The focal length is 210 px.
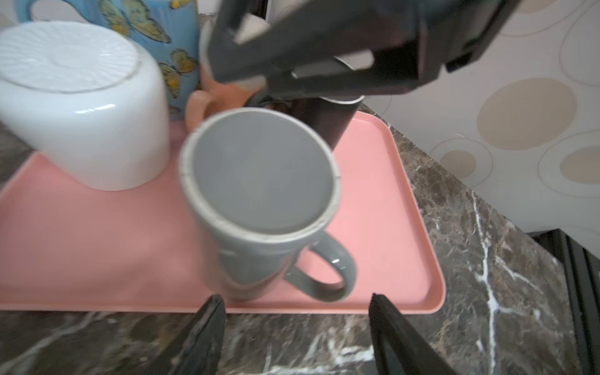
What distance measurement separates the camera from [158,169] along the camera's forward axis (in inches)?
7.72

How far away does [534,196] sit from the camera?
36.0cm

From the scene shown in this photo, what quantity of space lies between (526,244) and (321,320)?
352mm

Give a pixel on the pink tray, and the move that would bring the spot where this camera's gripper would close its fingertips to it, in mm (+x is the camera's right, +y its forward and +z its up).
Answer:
[81, 243], offset (-160, 61, 12)

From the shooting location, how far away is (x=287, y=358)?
0.520ft

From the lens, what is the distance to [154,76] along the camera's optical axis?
14.8 centimetres

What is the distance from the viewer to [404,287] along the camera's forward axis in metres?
0.21

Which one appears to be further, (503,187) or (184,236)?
(503,187)

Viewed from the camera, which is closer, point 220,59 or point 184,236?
point 220,59

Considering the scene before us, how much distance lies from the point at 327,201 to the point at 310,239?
18 millimetres

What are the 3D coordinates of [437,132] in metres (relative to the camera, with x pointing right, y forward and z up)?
(0.271, 0.405, 0.100)

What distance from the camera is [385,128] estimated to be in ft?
1.11

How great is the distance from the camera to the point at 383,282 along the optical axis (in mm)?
211

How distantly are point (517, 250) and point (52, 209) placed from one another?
53.0 cm

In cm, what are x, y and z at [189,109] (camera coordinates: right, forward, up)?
(-9.9, 19.1, 6.6)

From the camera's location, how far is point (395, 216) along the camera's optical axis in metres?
0.26

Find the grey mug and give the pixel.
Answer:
(259, 181)

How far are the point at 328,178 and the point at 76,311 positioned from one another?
0.606 ft

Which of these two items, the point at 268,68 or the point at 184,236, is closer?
the point at 268,68
